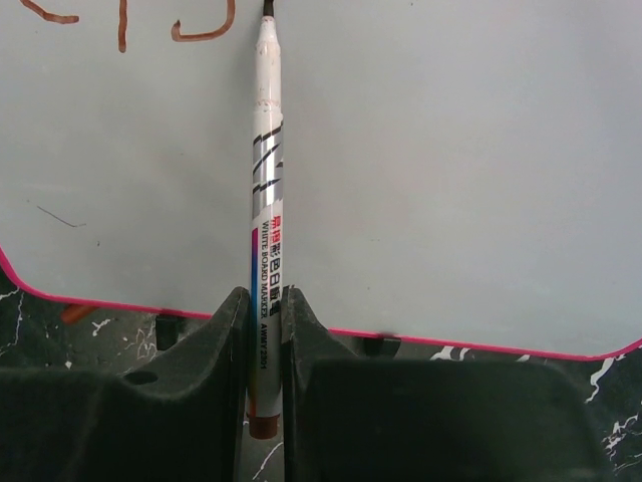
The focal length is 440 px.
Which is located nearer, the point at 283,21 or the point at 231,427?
the point at 231,427

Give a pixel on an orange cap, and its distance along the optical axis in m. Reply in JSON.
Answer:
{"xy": [72, 312], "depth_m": 0.287}

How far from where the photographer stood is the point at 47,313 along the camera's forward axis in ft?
0.944

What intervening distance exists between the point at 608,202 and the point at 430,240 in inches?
3.09

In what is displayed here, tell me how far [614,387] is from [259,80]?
39.4 centimetres

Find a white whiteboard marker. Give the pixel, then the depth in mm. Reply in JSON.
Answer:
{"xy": [267, 191], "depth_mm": 130}

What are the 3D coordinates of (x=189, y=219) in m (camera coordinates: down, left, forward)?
(-0.011, 0.065, 0.210)

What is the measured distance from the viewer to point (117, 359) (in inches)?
11.72

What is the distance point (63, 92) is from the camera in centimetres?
15.5

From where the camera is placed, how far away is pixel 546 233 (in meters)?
0.221

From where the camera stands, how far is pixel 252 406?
0.122 m

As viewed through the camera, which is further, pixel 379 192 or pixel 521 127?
pixel 379 192

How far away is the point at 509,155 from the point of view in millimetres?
182

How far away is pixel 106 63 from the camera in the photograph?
0.483 ft

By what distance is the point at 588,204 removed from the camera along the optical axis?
20.5 cm

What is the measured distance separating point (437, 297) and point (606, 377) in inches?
8.28

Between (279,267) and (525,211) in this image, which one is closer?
(279,267)

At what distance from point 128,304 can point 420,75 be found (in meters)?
0.221

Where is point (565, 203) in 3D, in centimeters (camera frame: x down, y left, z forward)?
(-1.7, -11.0, 20.5)
